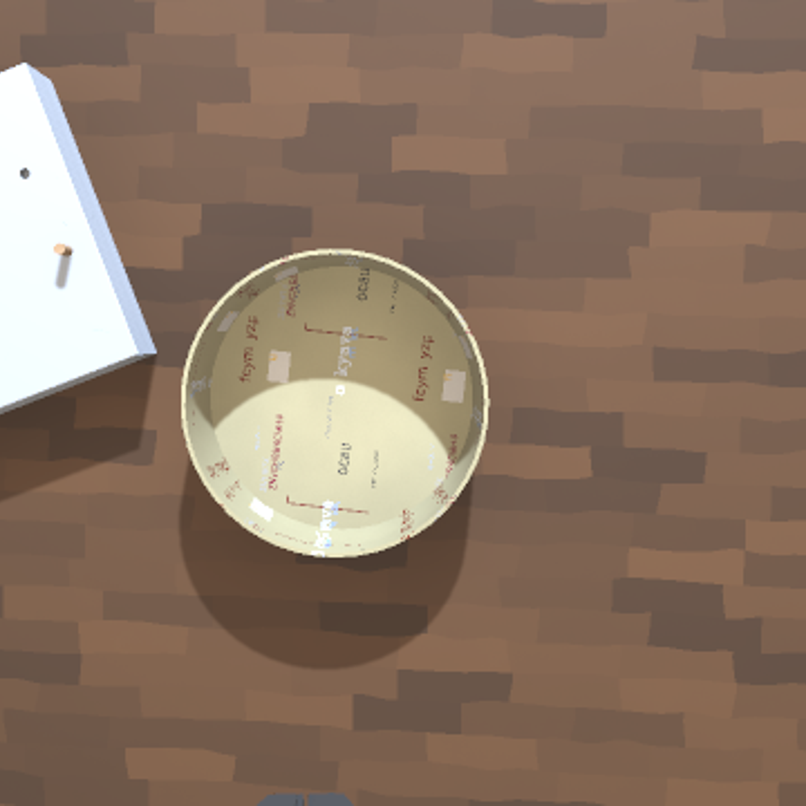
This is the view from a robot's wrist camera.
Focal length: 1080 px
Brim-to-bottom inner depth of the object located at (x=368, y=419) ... 1.5 inches
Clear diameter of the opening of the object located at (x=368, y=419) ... 4.6 inches
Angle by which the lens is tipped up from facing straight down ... 4°
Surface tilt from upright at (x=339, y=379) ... 90°
